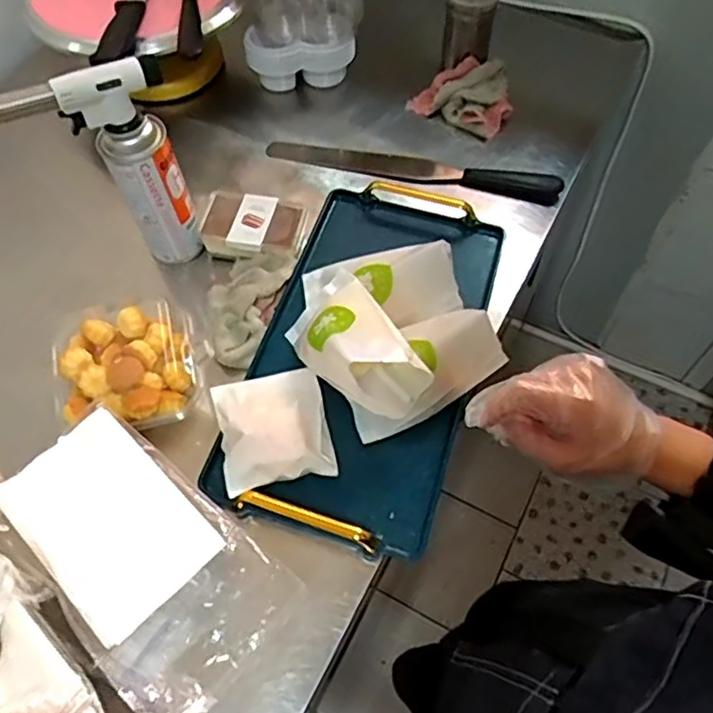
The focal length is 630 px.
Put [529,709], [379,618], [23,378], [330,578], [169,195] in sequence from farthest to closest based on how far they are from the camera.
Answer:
1. [379,618]
2. [23,378]
3. [169,195]
4. [330,578]
5. [529,709]

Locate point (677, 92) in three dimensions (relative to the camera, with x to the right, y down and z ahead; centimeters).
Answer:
(51.7, -42.6, 101.0)

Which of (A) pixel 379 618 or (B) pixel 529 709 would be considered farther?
(A) pixel 379 618

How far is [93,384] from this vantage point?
0.586m

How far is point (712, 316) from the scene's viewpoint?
1264mm

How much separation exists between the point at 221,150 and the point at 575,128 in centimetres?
74.2

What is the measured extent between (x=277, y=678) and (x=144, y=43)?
2.332 feet

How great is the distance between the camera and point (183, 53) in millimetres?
702

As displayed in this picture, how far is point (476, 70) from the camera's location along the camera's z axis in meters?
0.815

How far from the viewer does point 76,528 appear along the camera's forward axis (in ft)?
1.681

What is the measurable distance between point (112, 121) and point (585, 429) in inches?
19.18

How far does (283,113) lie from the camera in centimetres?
90.7

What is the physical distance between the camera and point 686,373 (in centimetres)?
142.9

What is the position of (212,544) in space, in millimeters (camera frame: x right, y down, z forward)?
(-116, 150, 502)

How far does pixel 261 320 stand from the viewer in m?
0.660

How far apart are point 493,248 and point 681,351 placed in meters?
0.873

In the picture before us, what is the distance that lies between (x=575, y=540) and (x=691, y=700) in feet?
3.652

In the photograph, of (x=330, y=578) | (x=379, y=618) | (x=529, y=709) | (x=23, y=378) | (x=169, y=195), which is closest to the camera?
(x=529, y=709)

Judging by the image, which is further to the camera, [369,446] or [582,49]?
[582,49]

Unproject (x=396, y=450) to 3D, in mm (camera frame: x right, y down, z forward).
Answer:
(38, 90, 602)

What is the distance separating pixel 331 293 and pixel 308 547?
25.1cm

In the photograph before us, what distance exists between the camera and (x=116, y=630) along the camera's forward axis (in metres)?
0.472

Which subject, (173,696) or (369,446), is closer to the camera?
(173,696)
